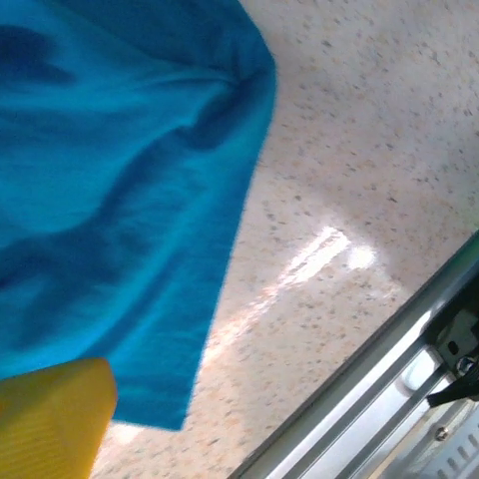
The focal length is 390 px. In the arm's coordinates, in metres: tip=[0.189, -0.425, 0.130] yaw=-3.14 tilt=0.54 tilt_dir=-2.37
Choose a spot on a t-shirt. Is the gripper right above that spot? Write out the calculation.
T-shirt: pixel (94, 170)
Where the gripper would land: (212, 286)
Gap right in the picture ~ -0.049 m
Gap up in the picture ~ 0.055 m
Picture right, in the arm's axes = (cos(yaw), sin(yaw)) = (cos(-3.14), sin(-3.14)) = (-1.000, -0.002)
Picture up, in the arm's axes = (-sin(yaw), cos(yaw)) = (0.002, -1.000)
Move = gap right * picture right + gap up * picture up = -0.049 * (-1.000, -0.002) + 0.055 * (0.002, -1.000) = (0.049, -0.055) m
Target = tip + move = (0.189, -0.425) + (0.049, -0.055) = (0.238, -0.480) m
Length of the move = sqrt(0.049**2 + (-0.055)**2) = 0.074 m
Lined up (within 0.02 m)? 0.074 >= 0.02, so no
